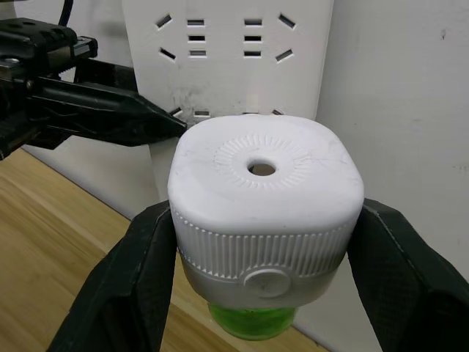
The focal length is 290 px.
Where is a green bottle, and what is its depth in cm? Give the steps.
Position in the image: (249, 323)
Endpoints: (215, 320), (290, 324)
Size in pixels = sqrt((290 - 215)^2 + (324 - 320)^2) = 75 px
Real size: about 2.9 cm
Depth = focal length * real size / size in pixels = 290 * 2.9 / 75 = 11.2 cm
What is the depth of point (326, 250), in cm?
7.7
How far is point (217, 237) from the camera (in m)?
0.071
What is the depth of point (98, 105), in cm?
13.2
